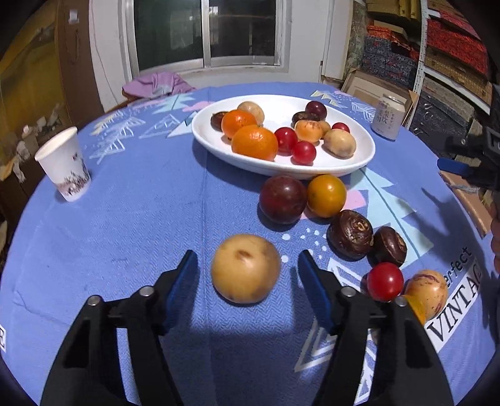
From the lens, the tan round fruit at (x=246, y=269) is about 10.0 cm away.
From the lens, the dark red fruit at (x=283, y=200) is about 14.3 cm away.
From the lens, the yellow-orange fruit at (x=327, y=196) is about 14.7 cm away.
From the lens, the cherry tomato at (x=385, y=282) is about 9.9 cm away.
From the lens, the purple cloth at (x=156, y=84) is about 80.2 cm away.
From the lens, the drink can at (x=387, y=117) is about 27.7 cm away.
